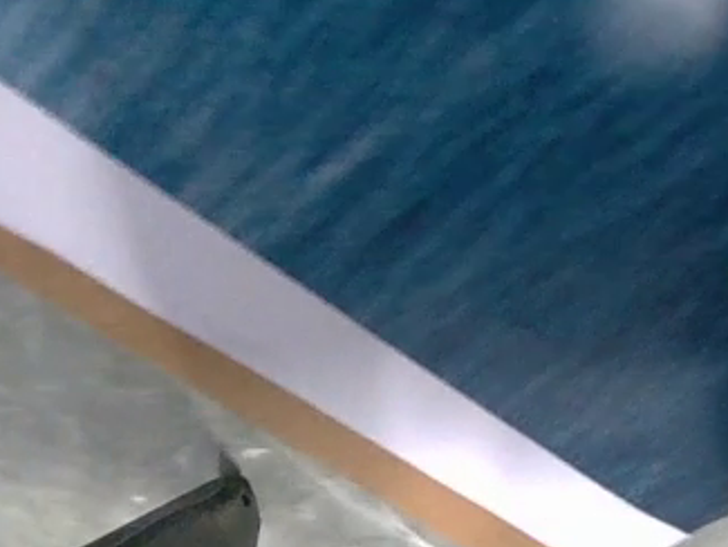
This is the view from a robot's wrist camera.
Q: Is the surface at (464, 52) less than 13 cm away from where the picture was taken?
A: yes
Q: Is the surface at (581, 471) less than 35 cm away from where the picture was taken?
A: yes
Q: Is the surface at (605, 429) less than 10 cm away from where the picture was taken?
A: no
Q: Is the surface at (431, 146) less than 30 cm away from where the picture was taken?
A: yes
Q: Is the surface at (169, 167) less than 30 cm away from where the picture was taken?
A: yes
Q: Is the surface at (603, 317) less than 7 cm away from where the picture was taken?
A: no
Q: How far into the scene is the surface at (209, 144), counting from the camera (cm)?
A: approximately 11.1 cm
